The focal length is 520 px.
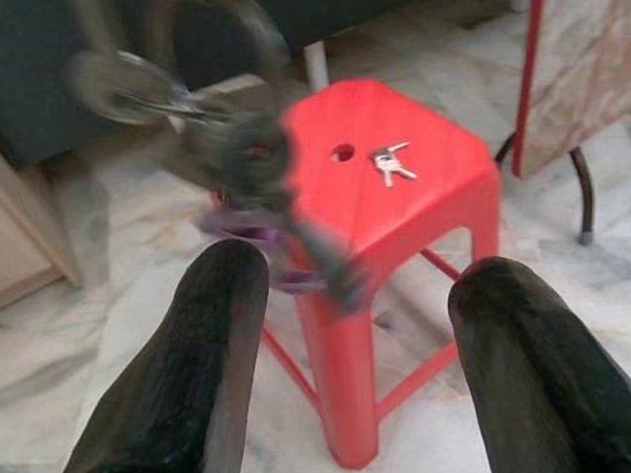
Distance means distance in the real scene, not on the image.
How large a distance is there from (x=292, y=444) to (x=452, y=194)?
1.687 ft

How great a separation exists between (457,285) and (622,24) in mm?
812

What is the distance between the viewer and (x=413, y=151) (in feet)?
1.933

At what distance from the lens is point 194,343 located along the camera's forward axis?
6.6cm

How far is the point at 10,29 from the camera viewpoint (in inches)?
36.49

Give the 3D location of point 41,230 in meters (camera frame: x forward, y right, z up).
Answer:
(1.031, -0.551, 0.012)

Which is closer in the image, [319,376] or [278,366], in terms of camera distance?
[319,376]

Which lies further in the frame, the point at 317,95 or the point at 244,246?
the point at 317,95

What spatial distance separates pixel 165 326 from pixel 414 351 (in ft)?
2.892

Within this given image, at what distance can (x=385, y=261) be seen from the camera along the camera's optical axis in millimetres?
526

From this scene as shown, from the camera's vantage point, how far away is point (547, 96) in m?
0.725

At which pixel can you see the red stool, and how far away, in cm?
(446, 196), 54.1 cm

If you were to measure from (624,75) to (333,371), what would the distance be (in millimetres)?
665

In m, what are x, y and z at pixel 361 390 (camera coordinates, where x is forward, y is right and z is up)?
(0.648, 0.060, -0.199)

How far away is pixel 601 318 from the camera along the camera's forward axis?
2.937 ft

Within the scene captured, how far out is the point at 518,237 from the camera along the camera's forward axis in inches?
41.02

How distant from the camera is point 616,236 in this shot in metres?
1.008

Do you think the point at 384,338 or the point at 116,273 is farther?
the point at 116,273
